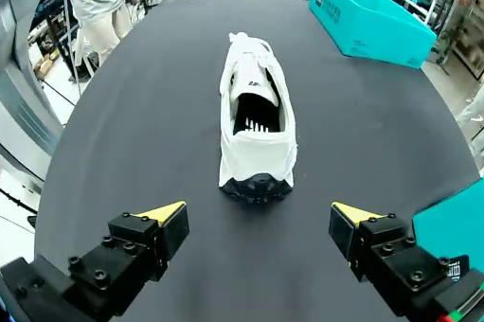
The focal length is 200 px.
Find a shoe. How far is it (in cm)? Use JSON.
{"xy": [259, 149], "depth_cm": 16.3}
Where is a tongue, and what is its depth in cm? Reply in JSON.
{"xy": [250, 80], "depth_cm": 23.1}
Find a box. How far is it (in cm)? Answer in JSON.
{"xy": [368, 26], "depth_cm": 36.7}
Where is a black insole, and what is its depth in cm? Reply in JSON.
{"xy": [257, 109], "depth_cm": 26.2}
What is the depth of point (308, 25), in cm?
53.6
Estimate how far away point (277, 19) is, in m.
0.549
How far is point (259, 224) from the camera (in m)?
0.219
